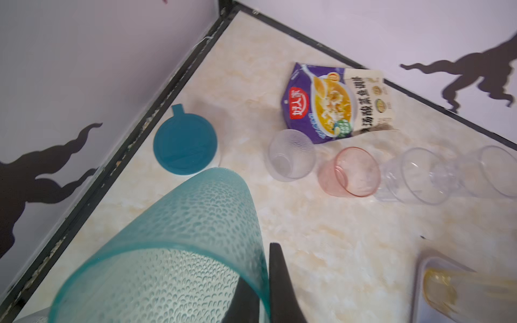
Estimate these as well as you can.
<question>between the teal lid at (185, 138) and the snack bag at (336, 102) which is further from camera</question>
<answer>The snack bag is the farther one.</answer>
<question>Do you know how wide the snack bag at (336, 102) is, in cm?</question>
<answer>Something like 22.7 cm.</answer>
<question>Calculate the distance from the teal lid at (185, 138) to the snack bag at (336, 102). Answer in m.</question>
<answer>About 0.306 m, straight-line.</answer>
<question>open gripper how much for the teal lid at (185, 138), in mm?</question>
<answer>Around 83 mm across.</answer>
